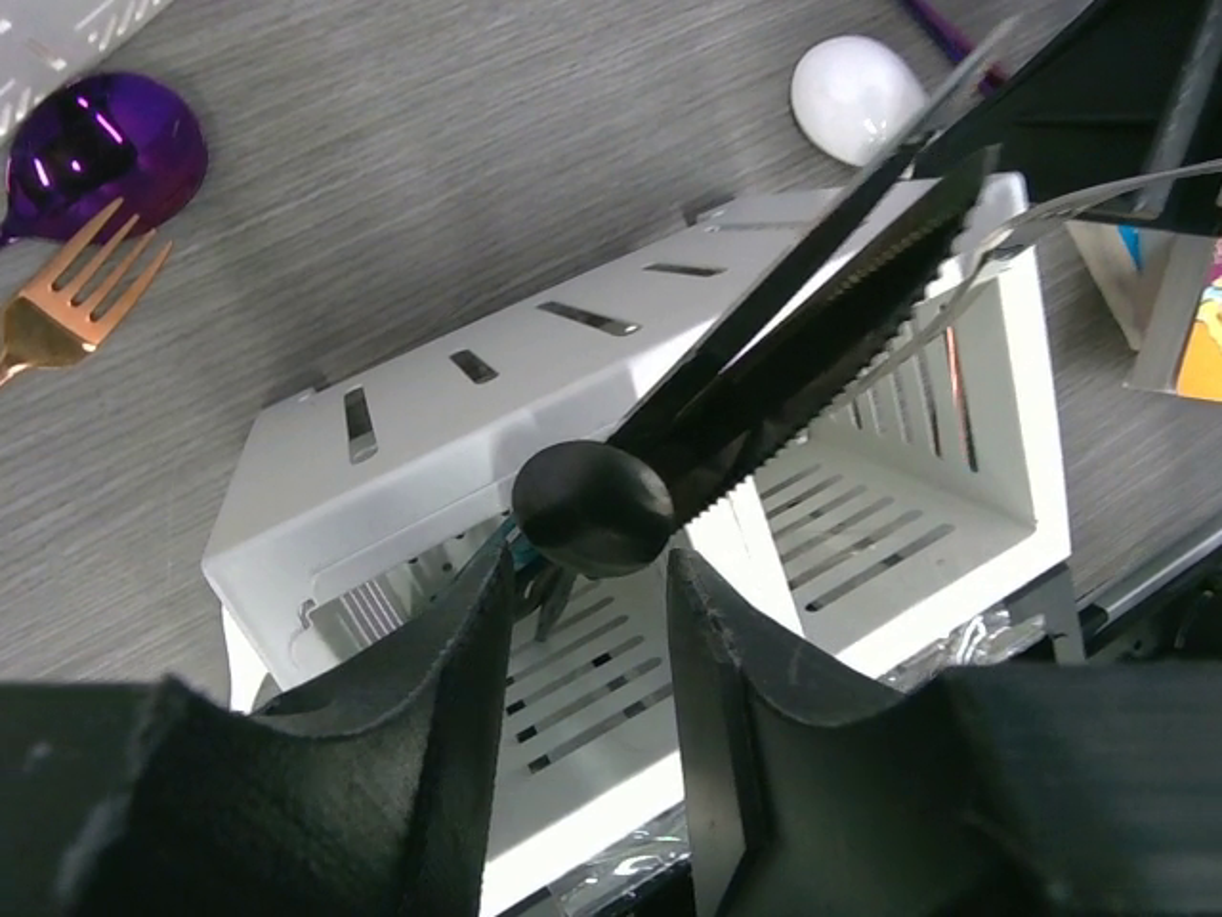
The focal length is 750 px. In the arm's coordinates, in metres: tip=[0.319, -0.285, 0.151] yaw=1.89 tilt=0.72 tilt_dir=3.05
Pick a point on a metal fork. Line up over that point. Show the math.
Metal fork: pixel (52, 329)
Spot straight below the gripper: (595, 554)
Gap right in the image ≈ -0.123 m
Gap up in the image ≈ 0.040 m
Image right, in the arm's axes = (cos(yaw), sin(yaw)) = (cos(1.89), sin(1.89)) = (-0.314, 0.949)
Image up, in the arm's axes = (-sin(yaw), cos(yaw)) = (-0.949, -0.314)
Move = gap right × image right + gap up × image up = -0.123 × (-0.314, 0.949) + 0.040 × (-0.949, -0.314) = (0.001, -0.129) m
New position = tip + move = (0.319, -0.285) + (0.001, -0.129) = (0.320, -0.414) m
Length of the move = √(0.001² + (-0.129)²) = 0.129 m
Lined up before moving (within 0.02 m)? 0.129 ≥ 0.02, so no
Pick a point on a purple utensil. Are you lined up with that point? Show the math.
Purple utensil: pixel (111, 134)
Spot straight below the gripper: (595, 554)
Gap right in the image ≈ -0.097 m
Gap up in the image ≈ 0.090 m
Image right, in the arm's axes = (cos(yaw), sin(yaw)) = (cos(1.89), sin(1.89)) = (-0.314, 0.949)
Image up, in the arm's axes = (-sin(yaw), cos(yaw)) = (-0.949, -0.314)
Move = gap right × image right + gap up × image up = -0.097 × (-0.314, 0.949) + 0.090 × (-0.949, -0.314) = (-0.055, -0.120) m
New position = tip + move = (0.319, -0.285) + (-0.055, -0.120) = (0.264, -0.405) m
Length of the move = √((-0.055)² + (-0.120)²) = 0.132 m
Lined up (within 0.02 m)? 0.132 ≥ 0.02, so no
